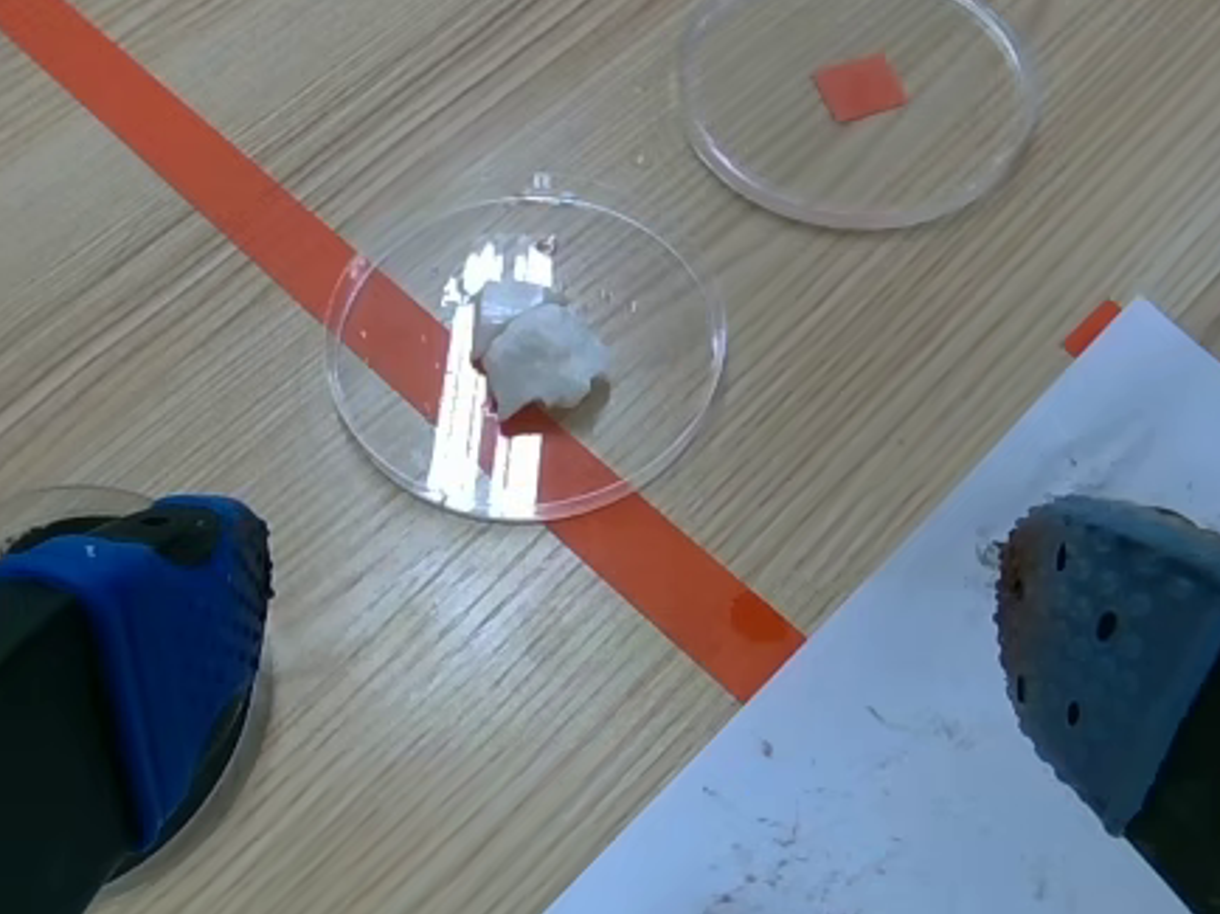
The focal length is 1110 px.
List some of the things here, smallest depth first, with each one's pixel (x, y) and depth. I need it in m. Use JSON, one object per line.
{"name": "white rock", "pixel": [546, 355], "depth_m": 0.243}
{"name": "white rock", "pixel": [498, 305], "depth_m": 0.250}
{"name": "clear petri dish", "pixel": [403, 381], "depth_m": 0.259}

